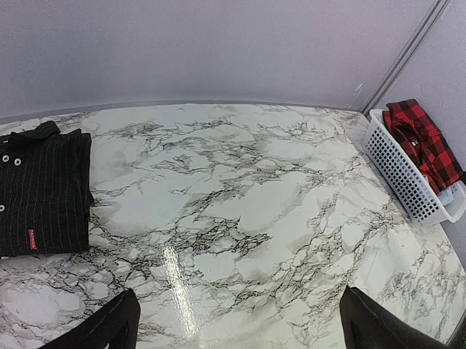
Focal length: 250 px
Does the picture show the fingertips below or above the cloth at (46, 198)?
Below.
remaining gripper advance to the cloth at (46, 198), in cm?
15.9cm.
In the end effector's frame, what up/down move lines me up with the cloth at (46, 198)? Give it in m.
Down 0.042m.
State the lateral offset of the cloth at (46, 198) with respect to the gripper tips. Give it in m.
Left 0.254m.
